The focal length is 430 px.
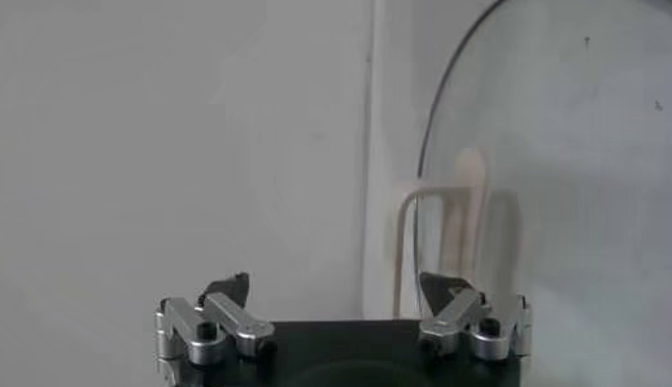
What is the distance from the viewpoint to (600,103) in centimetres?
17.4

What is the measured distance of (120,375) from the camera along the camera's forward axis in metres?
0.616

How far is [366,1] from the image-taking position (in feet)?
1.842

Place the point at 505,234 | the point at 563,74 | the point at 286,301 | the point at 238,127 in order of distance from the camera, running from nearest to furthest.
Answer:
the point at 563,74 < the point at 505,234 < the point at 238,127 < the point at 286,301

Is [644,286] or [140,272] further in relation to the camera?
[140,272]

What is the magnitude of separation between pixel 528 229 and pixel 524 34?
0.329 ft

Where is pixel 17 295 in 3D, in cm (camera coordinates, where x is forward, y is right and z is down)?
(56.8, -44.3, 14.2)

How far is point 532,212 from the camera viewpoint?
21.9cm

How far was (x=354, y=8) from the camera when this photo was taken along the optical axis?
562mm

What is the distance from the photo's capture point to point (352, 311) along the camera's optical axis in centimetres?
64.8

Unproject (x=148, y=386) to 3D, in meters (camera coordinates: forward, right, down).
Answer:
(0.626, -0.280, 0.287)

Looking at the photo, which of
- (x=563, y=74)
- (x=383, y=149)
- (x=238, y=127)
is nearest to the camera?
(x=563, y=74)

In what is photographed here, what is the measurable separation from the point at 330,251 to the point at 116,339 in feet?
1.103

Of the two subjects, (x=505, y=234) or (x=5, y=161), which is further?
(x=5, y=161)

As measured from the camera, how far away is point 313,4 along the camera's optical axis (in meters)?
0.554

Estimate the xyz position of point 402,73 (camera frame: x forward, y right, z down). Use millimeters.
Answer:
(438, 68, -123)

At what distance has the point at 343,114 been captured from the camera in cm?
58.9

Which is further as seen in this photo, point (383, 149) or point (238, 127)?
point (238, 127)

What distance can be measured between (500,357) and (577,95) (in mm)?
114

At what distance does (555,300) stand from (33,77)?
24.02 inches

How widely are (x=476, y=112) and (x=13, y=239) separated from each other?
60.6cm

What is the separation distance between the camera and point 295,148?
0.589 m

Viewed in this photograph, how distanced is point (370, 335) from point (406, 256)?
0.872ft
